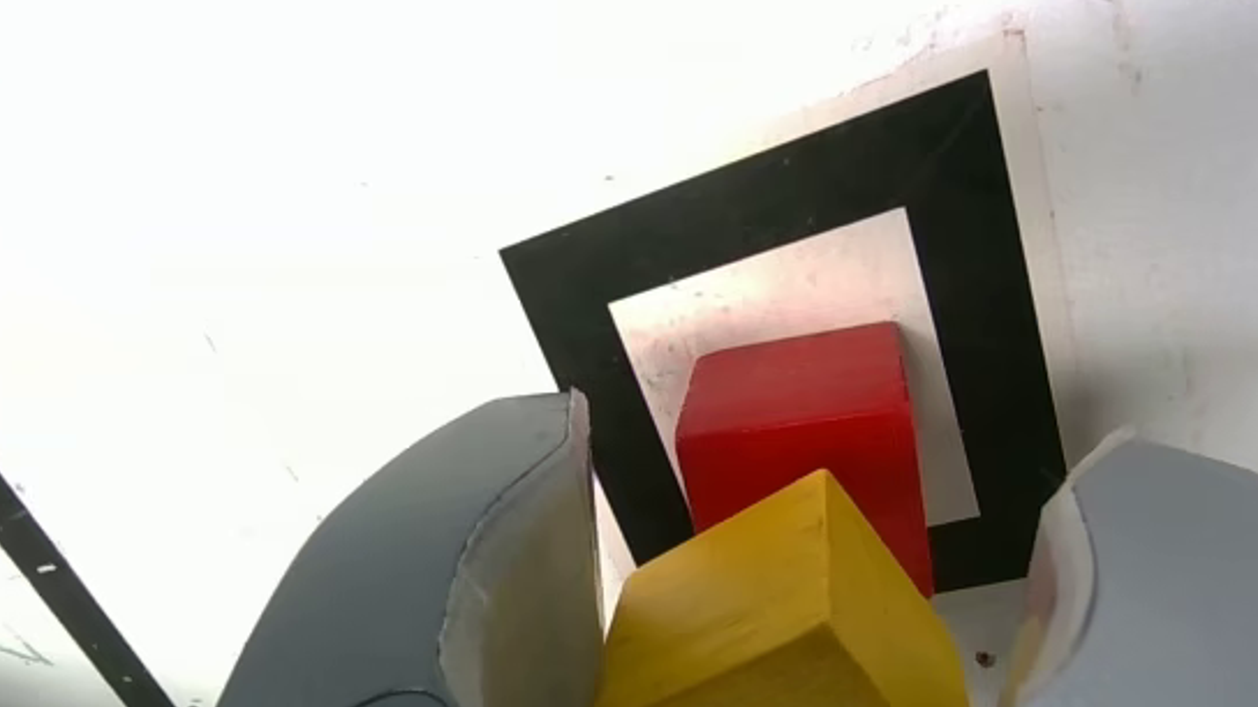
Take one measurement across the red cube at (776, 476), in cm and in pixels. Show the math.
True size ≈ 3.9 cm
Edges: (687, 489), (916, 457)
Apparent size = √((916 - 687)² + (489 - 457)²) = 231 px
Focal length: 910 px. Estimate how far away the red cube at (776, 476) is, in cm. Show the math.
Depth = focal length × true size / apparent size = 910 × 3.9 / 231 = 15.4 cm
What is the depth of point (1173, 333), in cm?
16.8
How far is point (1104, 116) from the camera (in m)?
0.15
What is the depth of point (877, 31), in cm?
15.5
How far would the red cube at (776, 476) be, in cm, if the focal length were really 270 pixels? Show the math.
Depth = focal length × true size / apparent size = 270 × 3.9 / 231 = 4.6 cm
